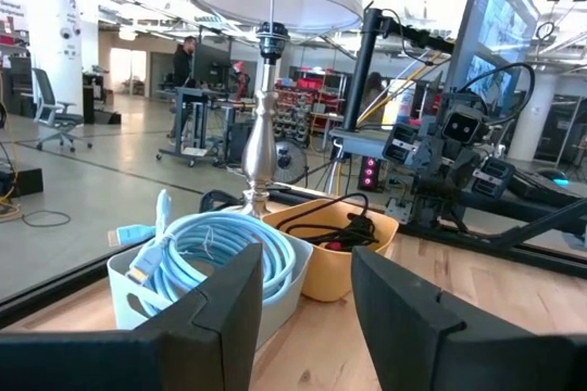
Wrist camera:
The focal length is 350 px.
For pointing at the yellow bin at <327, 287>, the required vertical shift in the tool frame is down.
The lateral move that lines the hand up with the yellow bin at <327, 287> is 5.3 centimetres to the right.
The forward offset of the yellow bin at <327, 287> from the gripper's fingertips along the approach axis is 27.8 centimetres.
